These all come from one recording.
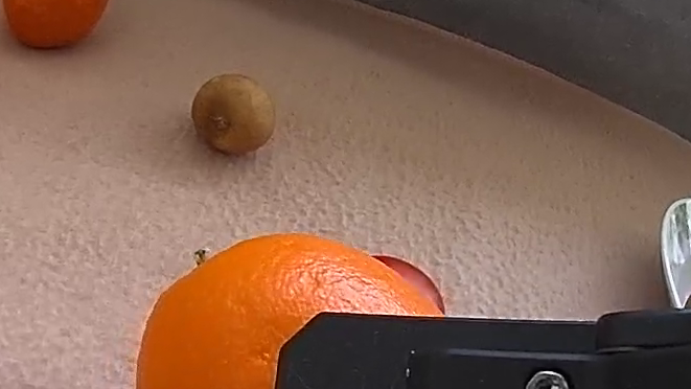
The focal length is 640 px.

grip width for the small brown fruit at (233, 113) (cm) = 3
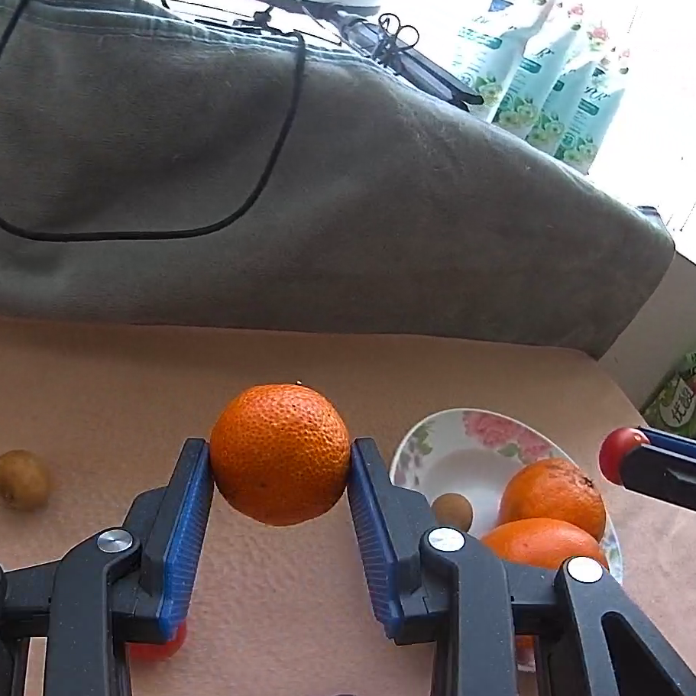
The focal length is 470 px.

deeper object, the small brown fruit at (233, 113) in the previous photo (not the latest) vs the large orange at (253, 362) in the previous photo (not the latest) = small brown fruit
